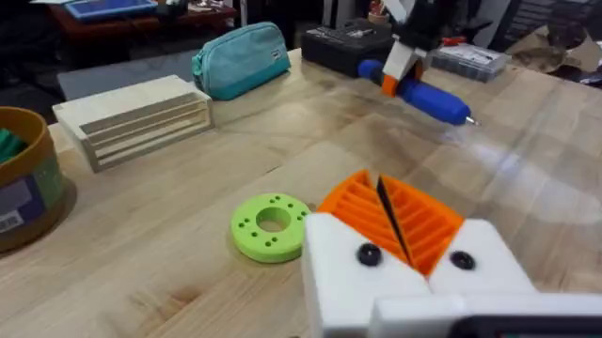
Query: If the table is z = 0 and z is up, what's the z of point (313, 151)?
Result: approximately 0.0 cm
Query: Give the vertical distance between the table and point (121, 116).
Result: approximately 4.8 cm
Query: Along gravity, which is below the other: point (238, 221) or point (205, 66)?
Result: point (238, 221)
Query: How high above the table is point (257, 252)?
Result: approximately 1.7 cm
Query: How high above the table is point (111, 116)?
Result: approximately 5.1 cm
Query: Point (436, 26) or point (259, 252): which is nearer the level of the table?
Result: point (259, 252)
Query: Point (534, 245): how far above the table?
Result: approximately 0.0 cm
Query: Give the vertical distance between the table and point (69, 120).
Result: approximately 5.2 cm
